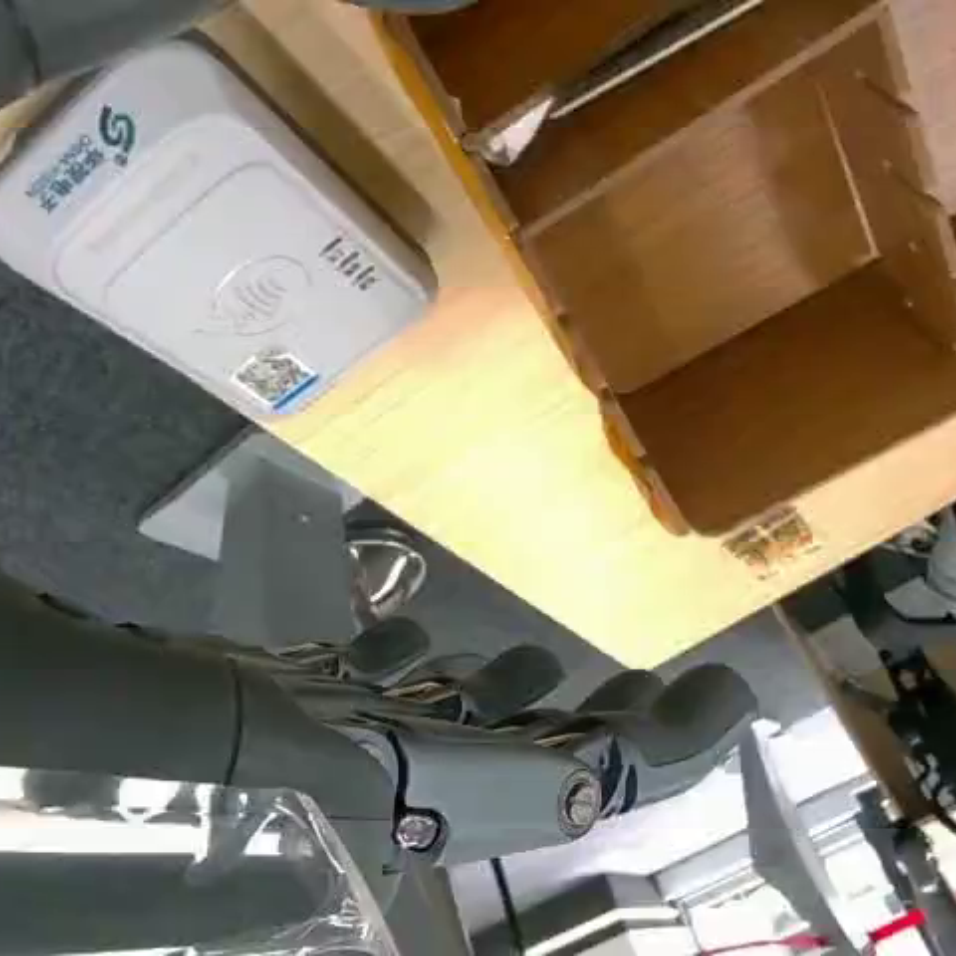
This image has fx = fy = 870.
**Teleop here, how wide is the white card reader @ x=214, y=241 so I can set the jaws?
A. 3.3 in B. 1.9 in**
A

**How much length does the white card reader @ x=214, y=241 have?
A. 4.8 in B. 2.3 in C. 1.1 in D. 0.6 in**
A

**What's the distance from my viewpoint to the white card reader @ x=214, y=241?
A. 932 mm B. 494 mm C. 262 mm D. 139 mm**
C

